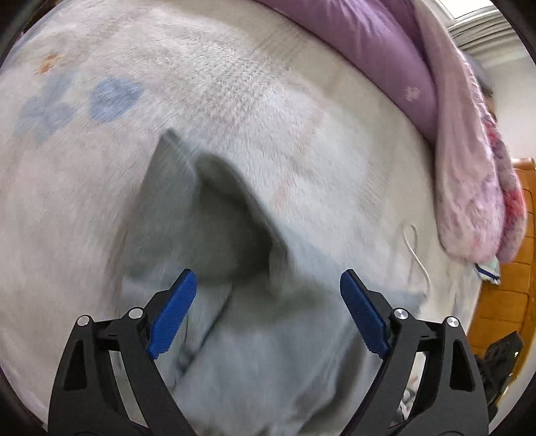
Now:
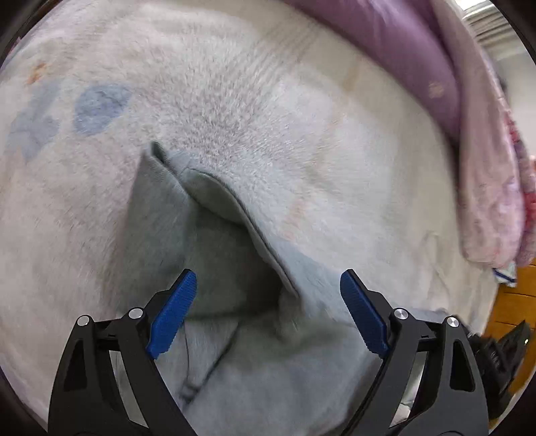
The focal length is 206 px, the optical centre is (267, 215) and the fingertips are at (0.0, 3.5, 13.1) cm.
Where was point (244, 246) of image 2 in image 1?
[240, 218]
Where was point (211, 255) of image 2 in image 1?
[210, 226]
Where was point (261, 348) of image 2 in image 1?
[253, 311]
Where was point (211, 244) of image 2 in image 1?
[210, 216]
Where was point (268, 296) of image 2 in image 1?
[260, 260]
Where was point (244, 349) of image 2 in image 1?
[238, 312]
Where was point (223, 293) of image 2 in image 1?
[219, 260]
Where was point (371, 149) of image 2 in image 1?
[349, 144]
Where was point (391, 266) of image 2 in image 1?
[369, 249]
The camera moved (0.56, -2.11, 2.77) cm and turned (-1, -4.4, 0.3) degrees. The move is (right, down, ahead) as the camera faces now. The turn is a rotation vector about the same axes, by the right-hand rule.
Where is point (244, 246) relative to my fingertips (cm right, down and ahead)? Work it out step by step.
Match in image 1: (240, 218)
Lens distortion: small
With the camera's turn undone = (240, 218) rotated by (1, 4.4, -0.3) degrees = (256, 214)
Parallax in y = 214 - 246 = -32 px
Pixels from centre = 214 - 215 = -1 px
Depth = (focal length * move down - pixels from centre * move ahead) / parallax = (206 * (-2.11) - (-1) * 2.77) / (-32) = (-434.66 - (-2.77)) / (-32) = -431.89 / (-32) = 13.5 cm
Right of the camera = (x - centre x) * depth / focal length = (244 - 267) * 13.5 / 206 = -1.5 cm
Down from the camera = (y - centre y) * depth / focal length = (246 - 215) * 13.5 / 206 = 2.0 cm
Offset = (right, down, depth) - fingertips = (-1.5, 2.0, 13.5) - (0.0, 3.5, 13.1) = (-1.5, -1.5, 0.4) cm
Would closing now pinch that exact spot? maybe
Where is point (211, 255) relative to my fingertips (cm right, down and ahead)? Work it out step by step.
Match in image 1: (210, 226)
Lens distortion: small
With the camera's turn undone = (210, 226) rotated by (1, 4.4, -0.3) degrees = (227, 222)
Parallax in y = 222 - 255 = -33 px
Pixels from centre = 222 - 215 = 7 px
Depth = (focal length * move down - pixels from centre * move ahead) / parallax = (206 * (-2.11) - 7 * 2.77) / (-33) = (-434.66 - 19.39) / (-33) = -454.05 / (-33) = 13.8 cm
Right of the camera ≈ -3.9 cm
Down from the camera ≈ 2.8 cm
Offset = (right, down, depth) - fingertips = (-3.9, 2.8, 13.8) - (0.0, 3.5, 13.1) = (-3.9, -0.7, 0.7) cm
Would closing now pinch that exact spot? maybe
